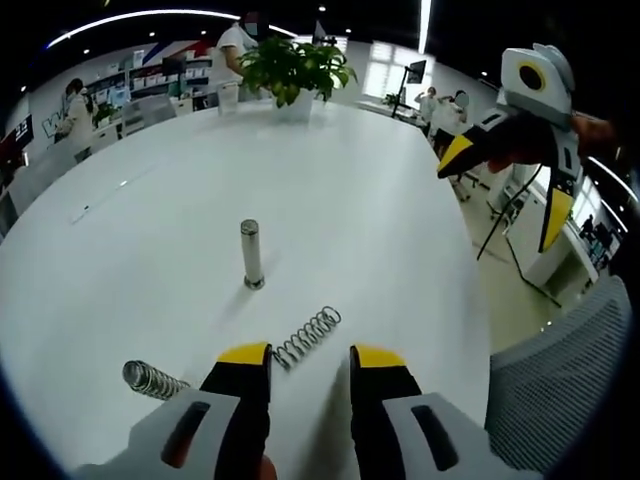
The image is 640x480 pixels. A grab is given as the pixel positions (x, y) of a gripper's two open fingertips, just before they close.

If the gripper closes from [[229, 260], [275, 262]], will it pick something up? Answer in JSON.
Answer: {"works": true}

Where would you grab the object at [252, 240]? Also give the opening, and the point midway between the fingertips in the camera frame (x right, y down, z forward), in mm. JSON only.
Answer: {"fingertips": [[219, 254], [288, 261]], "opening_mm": 51, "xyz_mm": [-43, 6, 145]}

